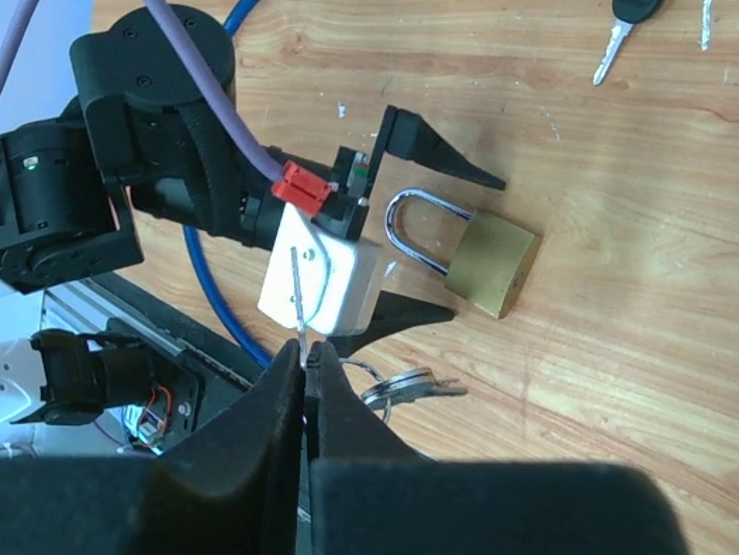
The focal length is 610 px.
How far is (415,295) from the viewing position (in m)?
0.435

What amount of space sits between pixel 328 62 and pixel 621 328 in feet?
0.994

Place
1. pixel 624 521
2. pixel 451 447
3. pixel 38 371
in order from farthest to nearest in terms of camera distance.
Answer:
pixel 38 371, pixel 451 447, pixel 624 521

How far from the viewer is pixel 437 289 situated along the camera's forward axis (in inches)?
16.71

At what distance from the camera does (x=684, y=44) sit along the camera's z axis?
32.5 centimetres

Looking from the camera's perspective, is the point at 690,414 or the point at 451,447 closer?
the point at 690,414

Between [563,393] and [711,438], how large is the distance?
0.078m

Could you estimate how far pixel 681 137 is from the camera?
12.82 inches

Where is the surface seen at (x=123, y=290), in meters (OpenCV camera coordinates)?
(-0.298, 0.016, 0.715)

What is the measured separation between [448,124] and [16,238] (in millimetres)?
276

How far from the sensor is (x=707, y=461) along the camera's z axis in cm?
31.9

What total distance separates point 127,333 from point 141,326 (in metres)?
0.025

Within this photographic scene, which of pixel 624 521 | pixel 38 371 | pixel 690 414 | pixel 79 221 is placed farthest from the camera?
pixel 38 371

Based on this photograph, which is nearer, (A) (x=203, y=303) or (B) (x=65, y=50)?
(A) (x=203, y=303)

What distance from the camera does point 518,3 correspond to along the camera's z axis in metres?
0.383

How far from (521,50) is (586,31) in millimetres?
40

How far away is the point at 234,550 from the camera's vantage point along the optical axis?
0.167ft

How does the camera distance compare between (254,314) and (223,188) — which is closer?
(223,188)

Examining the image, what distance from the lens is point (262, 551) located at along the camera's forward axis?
0.060 metres

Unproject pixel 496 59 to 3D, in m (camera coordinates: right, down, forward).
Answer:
(0.081, -0.140, 0.394)

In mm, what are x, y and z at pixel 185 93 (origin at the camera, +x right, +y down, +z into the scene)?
(-77, -77, 247)

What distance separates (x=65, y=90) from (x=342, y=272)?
0.697 m

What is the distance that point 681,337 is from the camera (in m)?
0.326
